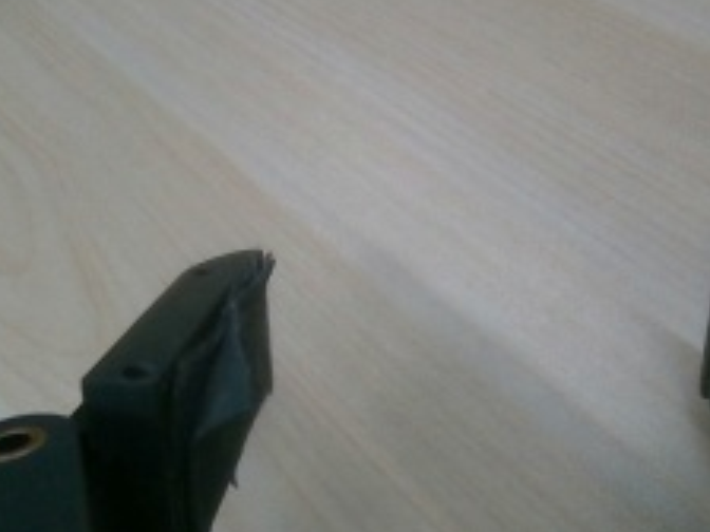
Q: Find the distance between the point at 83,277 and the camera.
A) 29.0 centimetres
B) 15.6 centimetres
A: B) 15.6 centimetres
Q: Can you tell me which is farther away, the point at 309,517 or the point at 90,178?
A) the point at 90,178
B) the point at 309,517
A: A) the point at 90,178
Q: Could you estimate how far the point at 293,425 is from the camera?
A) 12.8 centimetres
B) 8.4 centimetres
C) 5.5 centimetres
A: A) 12.8 centimetres
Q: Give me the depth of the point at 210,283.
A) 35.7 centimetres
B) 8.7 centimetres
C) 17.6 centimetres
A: B) 8.7 centimetres
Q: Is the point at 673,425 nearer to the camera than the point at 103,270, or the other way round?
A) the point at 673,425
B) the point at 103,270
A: A) the point at 673,425
